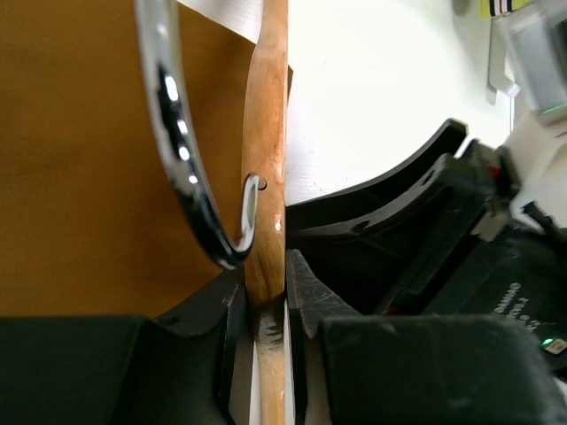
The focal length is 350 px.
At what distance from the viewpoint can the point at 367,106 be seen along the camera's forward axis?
11.83 inches

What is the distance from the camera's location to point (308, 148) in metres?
0.260

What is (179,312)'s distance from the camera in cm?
8.0

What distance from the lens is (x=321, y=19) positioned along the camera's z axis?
26.5 cm

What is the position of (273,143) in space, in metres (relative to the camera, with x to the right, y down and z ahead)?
(-0.004, -0.026, 0.122)

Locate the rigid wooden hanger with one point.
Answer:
(268, 160)

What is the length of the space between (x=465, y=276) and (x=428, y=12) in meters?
0.340

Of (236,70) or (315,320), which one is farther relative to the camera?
(236,70)

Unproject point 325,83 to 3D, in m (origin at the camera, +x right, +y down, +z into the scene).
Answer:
(0.031, -0.104, 0.270)

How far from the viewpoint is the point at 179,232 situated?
0.178 m

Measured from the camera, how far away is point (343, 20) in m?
0.280

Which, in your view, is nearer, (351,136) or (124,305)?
(124,305)

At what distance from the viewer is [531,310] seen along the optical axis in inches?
5.29

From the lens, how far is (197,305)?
0.279ft

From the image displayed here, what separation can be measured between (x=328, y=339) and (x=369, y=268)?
12.2 cm

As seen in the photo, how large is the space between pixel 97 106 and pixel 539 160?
0.574 ft

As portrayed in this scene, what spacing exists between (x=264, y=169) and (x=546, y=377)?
3.84 inches

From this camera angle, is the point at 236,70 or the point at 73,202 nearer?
the point at 73,202
